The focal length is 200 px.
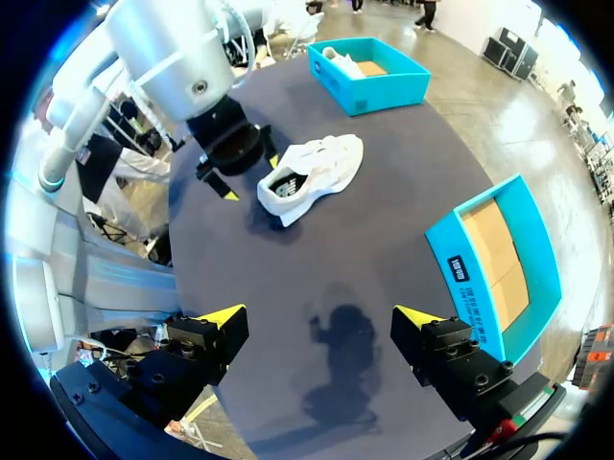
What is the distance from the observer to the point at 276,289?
1.389ft

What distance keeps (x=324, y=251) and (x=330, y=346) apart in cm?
20.8

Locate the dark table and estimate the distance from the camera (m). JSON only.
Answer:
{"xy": [383, 202], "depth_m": 0.458}

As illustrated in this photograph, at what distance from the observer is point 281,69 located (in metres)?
0.67

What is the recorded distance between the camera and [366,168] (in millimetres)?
486

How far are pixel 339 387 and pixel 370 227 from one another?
372mm

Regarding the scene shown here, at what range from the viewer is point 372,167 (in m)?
0.49

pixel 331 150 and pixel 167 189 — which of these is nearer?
pixel 331 150

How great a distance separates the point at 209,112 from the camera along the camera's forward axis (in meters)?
0.17

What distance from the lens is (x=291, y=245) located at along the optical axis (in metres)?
0.45

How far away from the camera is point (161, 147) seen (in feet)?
5.71

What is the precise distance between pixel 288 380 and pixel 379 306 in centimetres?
26.6

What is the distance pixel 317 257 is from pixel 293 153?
0.23m

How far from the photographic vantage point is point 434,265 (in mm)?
407

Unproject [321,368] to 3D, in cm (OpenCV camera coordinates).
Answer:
(0.3, 28.7, 36.8)

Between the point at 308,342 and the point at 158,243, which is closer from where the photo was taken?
the point at 308,342

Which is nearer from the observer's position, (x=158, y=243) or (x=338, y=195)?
(x=338, y=195)

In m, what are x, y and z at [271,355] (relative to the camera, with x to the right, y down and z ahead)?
(-0.108, 0.265, 0.383)
